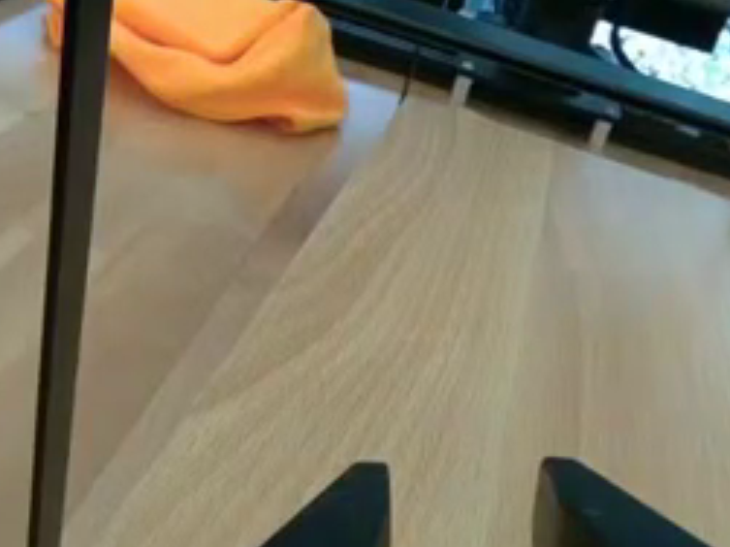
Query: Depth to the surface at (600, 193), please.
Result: 50.1 centimetres.
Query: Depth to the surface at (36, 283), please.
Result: 37.9 centimetres.
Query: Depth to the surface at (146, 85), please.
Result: 55.8 centimetres.
